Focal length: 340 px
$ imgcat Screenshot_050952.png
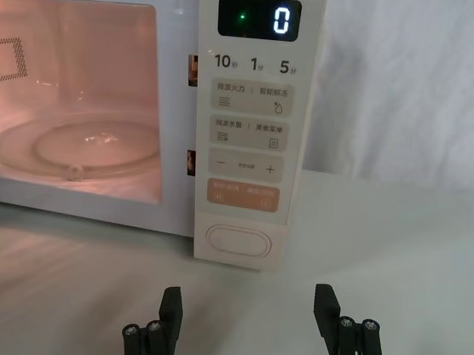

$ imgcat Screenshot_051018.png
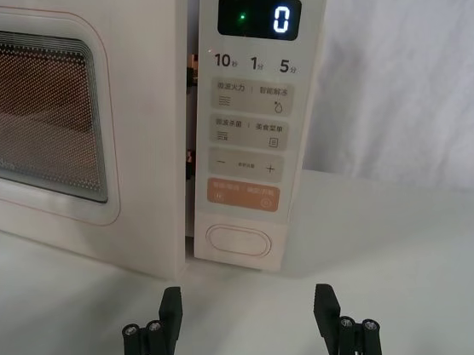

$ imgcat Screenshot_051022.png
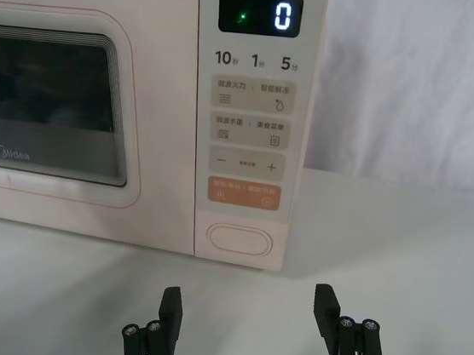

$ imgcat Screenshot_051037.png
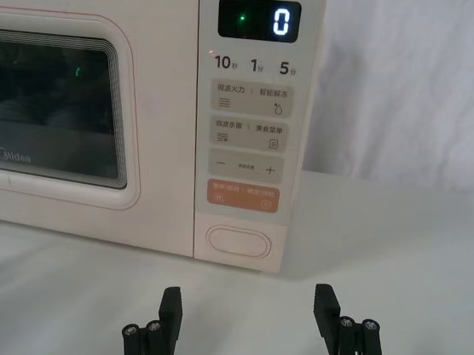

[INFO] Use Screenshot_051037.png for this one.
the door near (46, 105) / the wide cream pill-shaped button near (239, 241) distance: 19.9cm.
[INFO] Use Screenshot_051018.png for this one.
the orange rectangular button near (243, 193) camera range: 27.2cm.
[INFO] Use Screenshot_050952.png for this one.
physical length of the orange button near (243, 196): 5.9cm.
